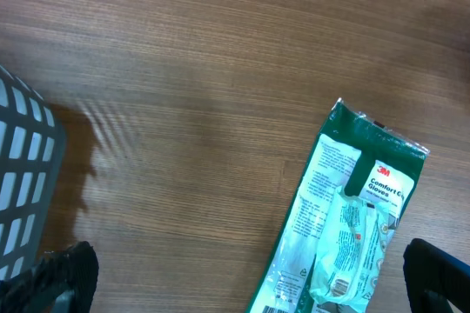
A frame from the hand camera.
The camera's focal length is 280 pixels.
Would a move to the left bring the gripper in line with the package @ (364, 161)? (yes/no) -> No
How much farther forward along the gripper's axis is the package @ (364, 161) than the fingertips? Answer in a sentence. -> Counting only the direction the gripper points, the package @ (364, 161) is ahead of the jaw tips by 22 cm.
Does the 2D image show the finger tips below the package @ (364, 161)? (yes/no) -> Yes.
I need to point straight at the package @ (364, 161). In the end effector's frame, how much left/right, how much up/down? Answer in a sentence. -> The in-plane displacement from the gripper axis to the package @ (364, 161) amounts to 12 cm right and 8 cm down.
